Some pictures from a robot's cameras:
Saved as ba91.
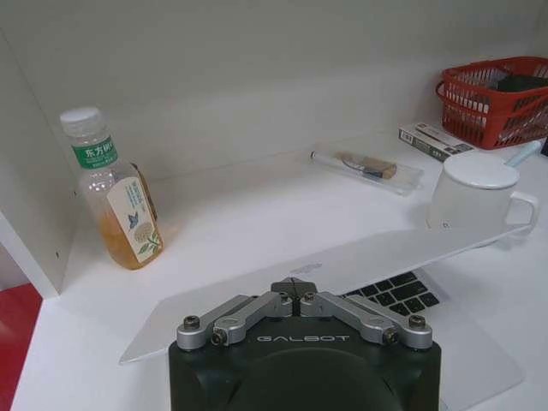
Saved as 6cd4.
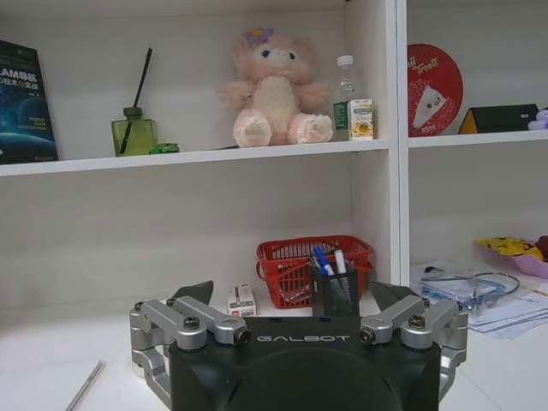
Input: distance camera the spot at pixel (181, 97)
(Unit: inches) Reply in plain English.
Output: The spot at pixel (181, 97) is at a depth of 31.5 in.
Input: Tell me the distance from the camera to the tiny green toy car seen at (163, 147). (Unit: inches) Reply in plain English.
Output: In camera coordinates, the tiny green toy car seen at (163, 147) has a depth of 25.6 in.
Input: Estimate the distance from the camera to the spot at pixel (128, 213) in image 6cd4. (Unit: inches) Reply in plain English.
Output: Looking through the camera, the spot at pixel (128, 213) in image 6cd4 is about 32.6 in away.
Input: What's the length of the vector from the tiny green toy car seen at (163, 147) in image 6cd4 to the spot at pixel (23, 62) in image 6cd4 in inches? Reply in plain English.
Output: From the tiny green toy car seen at (163, 147) in image 6cd4 to the spot at pixel (23, 62) in image 6cd4 it is 15.2 in.
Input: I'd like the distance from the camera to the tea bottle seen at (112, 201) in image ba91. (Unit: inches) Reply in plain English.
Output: The camera is separated from the tea bottle seen at (112, 201) in image ba91 by 14.9 in.
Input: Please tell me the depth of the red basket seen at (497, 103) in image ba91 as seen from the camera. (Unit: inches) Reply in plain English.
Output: Relative to the camera, the red basket seen at (497, 103) in image ba91 sits at a depth of 22.6 in.
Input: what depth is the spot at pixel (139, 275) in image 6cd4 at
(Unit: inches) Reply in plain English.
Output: Judging by eye, the spot at pixel (139, 275) in image 6cd4 is 33.5 in from the camera.
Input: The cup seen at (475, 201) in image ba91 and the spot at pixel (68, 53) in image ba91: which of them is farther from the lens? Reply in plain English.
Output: Comparing the spot at pixel (68, 53) in image ba91 and the cup seen at (475, 201) in image ba91, the more distant object is the spot at pixel (68, 53) in image ba91.
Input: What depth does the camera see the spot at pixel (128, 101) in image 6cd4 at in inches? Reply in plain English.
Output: From the lens, the spot at pixel (128, 101) in image 6cd4 is about 31.1 in away.
